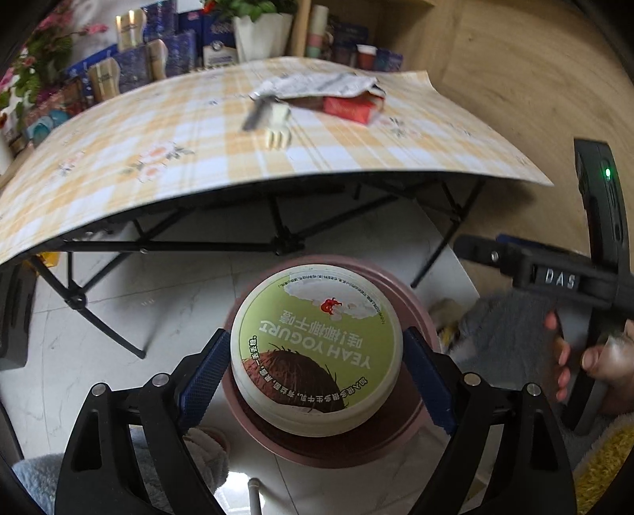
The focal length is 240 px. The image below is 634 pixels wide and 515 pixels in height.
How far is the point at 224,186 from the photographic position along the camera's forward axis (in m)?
0.158

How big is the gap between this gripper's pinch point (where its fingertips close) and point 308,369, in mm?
38

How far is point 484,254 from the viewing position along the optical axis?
0.133 m

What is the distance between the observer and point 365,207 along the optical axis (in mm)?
375

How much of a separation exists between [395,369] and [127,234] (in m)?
0.951

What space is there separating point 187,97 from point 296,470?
769mm

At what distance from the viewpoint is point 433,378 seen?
0.246 ft

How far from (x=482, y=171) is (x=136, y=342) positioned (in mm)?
828

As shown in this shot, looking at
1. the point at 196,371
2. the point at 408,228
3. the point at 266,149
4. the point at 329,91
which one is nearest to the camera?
the point at 196,371

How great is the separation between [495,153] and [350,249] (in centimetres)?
53.4

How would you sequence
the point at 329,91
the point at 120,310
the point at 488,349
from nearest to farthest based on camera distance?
the point at 329,91, the point at 488,349, the point at 120,310

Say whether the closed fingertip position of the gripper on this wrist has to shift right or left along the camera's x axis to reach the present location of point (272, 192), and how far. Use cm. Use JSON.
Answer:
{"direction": "left", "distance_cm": 3.2}

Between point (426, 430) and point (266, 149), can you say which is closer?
point (266, 149)

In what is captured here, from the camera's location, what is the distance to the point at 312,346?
0.100 metres

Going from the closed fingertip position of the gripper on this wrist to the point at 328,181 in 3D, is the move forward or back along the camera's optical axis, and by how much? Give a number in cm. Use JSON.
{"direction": "forward", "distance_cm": 5.6}

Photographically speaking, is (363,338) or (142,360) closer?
(363,338)

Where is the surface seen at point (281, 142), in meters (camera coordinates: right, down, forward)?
(-0.031, -0.109, 0.200)

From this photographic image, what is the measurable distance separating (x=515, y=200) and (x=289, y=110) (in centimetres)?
68.9

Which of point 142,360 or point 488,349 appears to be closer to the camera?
point 488,349

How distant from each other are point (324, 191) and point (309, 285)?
2.844 ft

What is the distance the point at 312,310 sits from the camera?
113 mm

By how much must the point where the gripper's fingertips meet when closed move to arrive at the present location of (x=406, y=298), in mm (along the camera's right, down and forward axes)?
(120, 12, 174)

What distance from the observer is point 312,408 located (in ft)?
0.270

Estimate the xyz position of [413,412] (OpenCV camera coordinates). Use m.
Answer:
(0.113, 0.172, 0.227)

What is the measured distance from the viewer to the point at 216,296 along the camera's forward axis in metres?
0.636

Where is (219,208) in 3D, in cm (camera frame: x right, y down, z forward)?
(-35.0, -20.1, 82.7)

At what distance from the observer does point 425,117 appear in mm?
330
